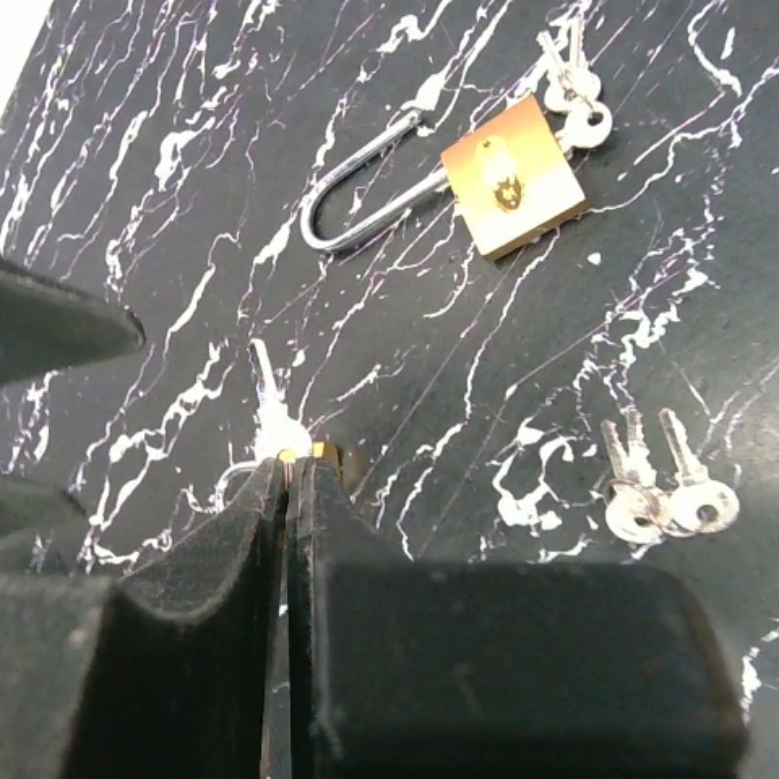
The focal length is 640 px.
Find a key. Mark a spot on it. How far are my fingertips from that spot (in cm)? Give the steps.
Where the fingertips would meet: at (290, 467), depth ≈ 14.9 cm
Key: at (636, 503), depth ≈ 22.4 cm
Forward = object depth - fingertip depth = 22.4 - 14.9 = 7.5 cm
Right of the fingertips ≈ 11.8 cm
Down from the fingertips ≈ 2.1 cm
Straight-line distance = √(forward² + right² + down²) = √(7.5² + 11.8² + 2.1²) = 14.1 cm
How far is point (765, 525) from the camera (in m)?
0.205
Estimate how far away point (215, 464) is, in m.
0.350
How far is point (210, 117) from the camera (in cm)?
39.9
